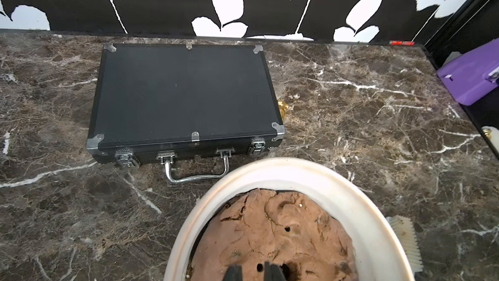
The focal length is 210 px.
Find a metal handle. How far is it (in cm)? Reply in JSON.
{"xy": [225, 155], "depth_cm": 36.8}
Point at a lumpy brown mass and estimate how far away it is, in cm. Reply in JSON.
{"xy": [276, 227], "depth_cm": 22.7}
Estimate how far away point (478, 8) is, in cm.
56.9
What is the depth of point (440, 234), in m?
0.389
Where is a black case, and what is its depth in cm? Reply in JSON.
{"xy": [185, 101], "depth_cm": 35.1}
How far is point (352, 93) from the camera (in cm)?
50.9
